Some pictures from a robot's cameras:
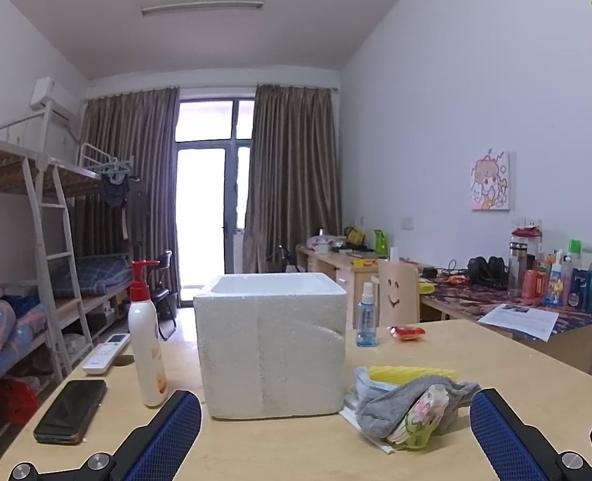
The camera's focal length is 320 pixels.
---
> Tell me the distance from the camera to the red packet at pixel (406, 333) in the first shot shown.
Close to 62.8 centimeters.
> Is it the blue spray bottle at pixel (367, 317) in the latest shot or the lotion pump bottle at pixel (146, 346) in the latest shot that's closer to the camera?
Going with the lotion pump bottle.
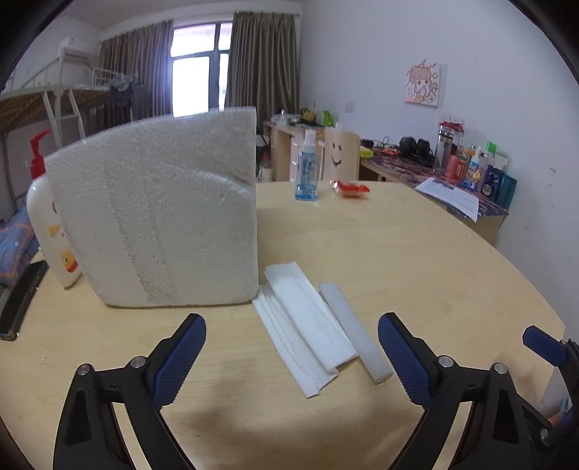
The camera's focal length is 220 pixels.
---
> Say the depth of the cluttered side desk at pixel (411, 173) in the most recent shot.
About 71.8 centimeters.
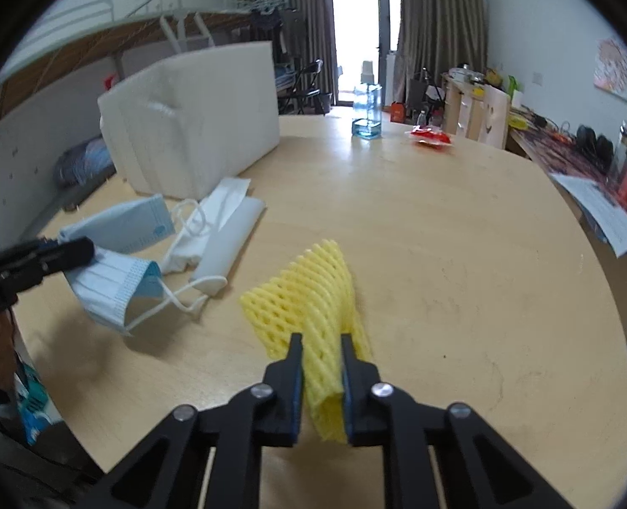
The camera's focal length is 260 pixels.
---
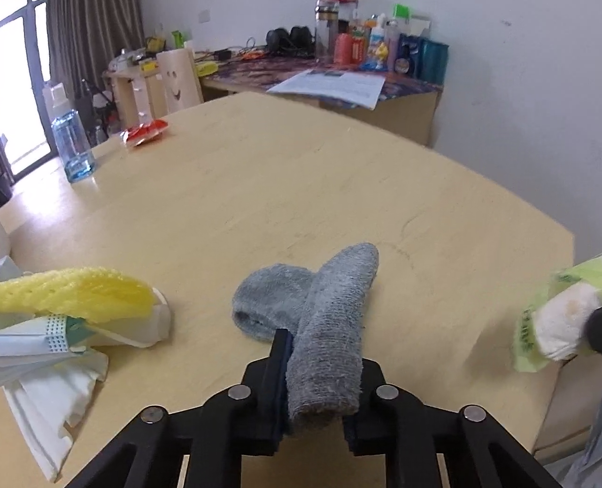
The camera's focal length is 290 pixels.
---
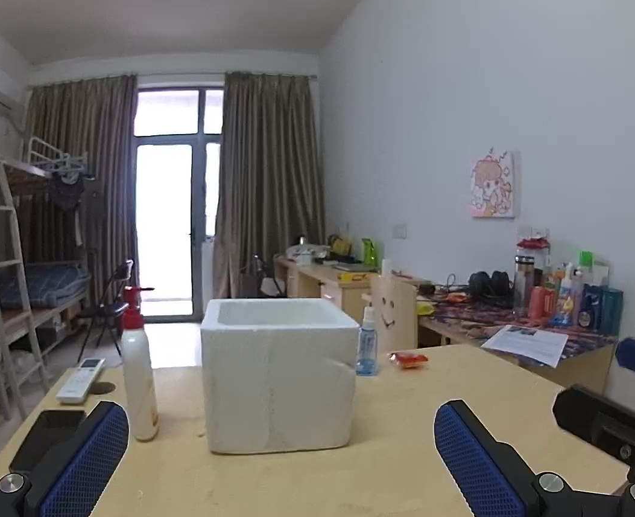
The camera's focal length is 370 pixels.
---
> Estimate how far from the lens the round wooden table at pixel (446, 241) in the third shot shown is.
That's 19.4 centimeters.
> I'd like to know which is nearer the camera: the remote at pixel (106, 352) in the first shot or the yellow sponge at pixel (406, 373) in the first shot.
The yellow sponge is closer.
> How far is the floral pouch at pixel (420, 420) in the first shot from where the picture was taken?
27.0 centimeters or so.
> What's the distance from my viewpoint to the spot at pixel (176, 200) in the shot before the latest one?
23.1 centimeters from the camera.
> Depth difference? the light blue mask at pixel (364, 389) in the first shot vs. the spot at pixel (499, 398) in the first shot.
Roughly 26.1 centimeters.
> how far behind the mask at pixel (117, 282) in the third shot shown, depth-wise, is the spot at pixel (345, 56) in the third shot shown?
I'd say 269.0 centimeters.
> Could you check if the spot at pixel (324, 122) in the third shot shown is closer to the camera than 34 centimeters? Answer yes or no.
No
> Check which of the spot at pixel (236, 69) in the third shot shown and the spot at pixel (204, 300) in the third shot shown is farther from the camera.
the spot at pixel (236, 69) in the third shot shown
